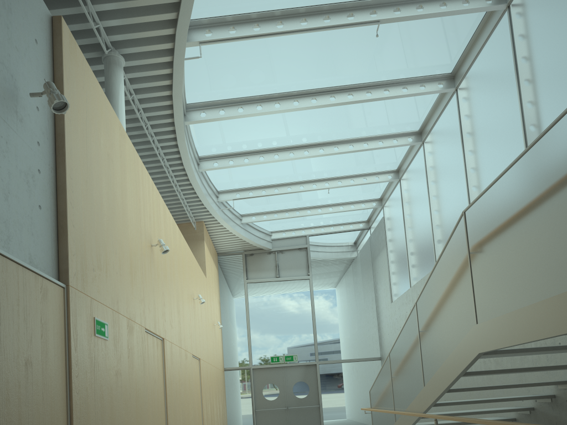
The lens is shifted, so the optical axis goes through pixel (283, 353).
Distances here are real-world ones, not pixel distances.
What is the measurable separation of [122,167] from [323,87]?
4.25 metres

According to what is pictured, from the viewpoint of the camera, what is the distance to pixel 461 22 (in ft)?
21.4

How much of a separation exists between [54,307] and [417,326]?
3.96 m

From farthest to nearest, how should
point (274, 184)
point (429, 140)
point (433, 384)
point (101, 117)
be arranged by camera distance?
point (274, 184), point (429, 140), point (433, 384), point (101, 117)

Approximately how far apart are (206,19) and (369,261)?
30.9ft

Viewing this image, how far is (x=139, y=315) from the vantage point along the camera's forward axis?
5.08 meters

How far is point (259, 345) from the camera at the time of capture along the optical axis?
14.1 m

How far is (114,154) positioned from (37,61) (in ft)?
4.52

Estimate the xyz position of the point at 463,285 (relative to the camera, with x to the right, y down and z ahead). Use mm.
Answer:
(1615, -606, 4228)

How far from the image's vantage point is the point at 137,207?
5324mm

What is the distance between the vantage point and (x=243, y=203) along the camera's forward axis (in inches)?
467

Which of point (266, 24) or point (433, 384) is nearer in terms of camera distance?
point (433, 384)

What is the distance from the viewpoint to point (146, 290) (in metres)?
5.47

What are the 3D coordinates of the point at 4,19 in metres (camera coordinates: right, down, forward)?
(-1.68, -2.01, 2.83)

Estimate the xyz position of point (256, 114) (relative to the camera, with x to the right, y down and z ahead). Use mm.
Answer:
(-443, -3864, 7602)

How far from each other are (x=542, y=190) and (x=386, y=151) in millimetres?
7879

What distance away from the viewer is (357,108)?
8.29 meters

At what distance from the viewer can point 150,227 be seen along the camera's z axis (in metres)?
5.87

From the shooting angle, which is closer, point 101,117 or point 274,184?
point 101,117

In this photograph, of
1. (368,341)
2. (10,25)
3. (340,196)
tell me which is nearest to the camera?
(10,25)

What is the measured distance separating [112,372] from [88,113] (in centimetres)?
220

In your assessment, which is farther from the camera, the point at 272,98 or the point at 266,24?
the point at 272,98

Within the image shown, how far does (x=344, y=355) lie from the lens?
14.1 m
